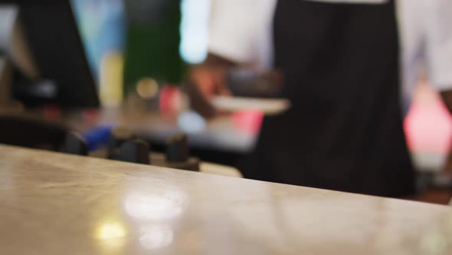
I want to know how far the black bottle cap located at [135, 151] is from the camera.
about 131.1 cm
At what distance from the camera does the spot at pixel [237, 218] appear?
about 109.5 cm
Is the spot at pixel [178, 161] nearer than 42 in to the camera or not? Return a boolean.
false
